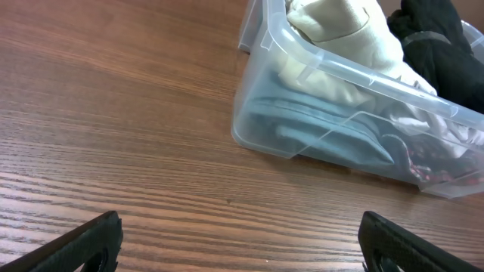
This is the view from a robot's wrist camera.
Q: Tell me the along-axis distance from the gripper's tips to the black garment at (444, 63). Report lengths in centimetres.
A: about 19.2 centimeters
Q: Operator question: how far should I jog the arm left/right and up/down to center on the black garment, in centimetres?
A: 21.2 centimeters right, 2.9 centimeters up
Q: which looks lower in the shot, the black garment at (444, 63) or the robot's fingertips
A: the robot's fingertips
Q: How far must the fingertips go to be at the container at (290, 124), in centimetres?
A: about 14.7 centimeters
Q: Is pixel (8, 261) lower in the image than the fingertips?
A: yes
